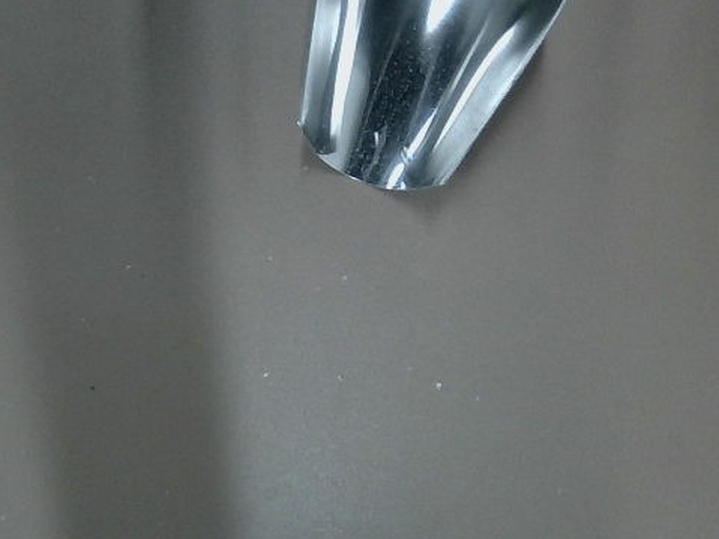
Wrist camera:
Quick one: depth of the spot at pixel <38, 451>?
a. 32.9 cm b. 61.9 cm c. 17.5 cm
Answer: a. 32.9 cm
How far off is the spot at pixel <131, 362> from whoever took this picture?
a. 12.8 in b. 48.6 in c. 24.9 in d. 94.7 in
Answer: a. 12.8 in
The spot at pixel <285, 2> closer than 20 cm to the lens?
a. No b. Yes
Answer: a. No
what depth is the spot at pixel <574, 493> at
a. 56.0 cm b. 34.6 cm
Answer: b. 34.6 cm
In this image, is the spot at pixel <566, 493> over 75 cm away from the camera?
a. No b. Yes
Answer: a. No
